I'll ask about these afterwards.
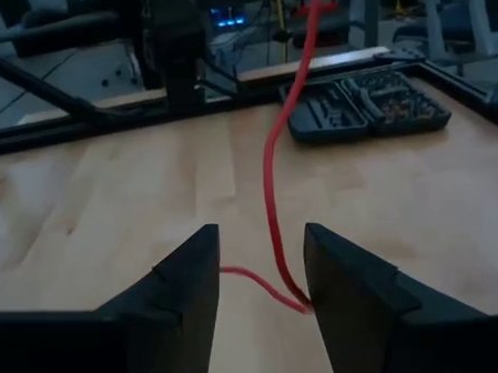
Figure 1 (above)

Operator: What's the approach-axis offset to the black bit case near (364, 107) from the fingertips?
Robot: About 35.4 cm.
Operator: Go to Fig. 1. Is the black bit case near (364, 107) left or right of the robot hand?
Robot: Right.
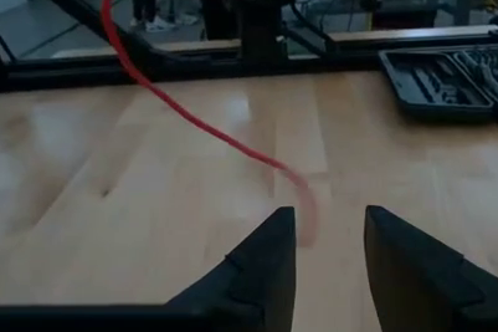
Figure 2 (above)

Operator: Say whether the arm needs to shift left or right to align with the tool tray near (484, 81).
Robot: Right.
